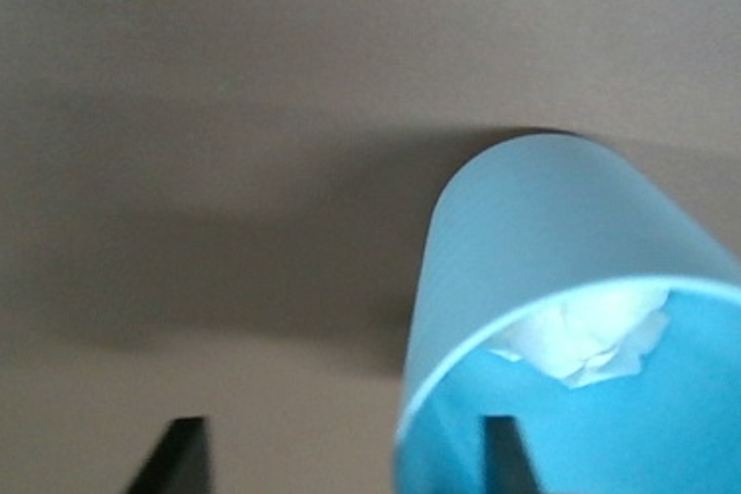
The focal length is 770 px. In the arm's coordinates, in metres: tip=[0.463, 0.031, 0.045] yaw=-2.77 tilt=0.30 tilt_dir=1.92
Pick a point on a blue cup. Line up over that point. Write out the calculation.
Blue cup: at (732, 431)
Where the gripper would land: (354, 331)
Error right in the image ≈ 0.074 m
Error up in the image ≈ 0.016 m, after correcting for the viewing angle (in raw pixels, the point is below the landing spot)
Image right, in the arm's axes = (cos(yaw), sin(yaw)) = (cos(-2.77), sin(-2.77)) = (-0.932, -0.363)
Image up, in the arm's axes = (-sin(yaw), cos(yaw)) = (0.363, -0.932)
Move = error right × image right + error up × image up = 0.074 × (-0.932, -0.363) + 0.016 × (0.363, -0.932) = (-0.063, -0.042) m
Goal = tip + move = (0.463, 0.031) + (-0.063, -0.042) = (0.400, -0.011) m
Distance to move = √((-0.063)² + (-0.042)²) = 0.076 m
Lined up before the move (within 0.02 m)? 0.076 ≥ 0.02, so no
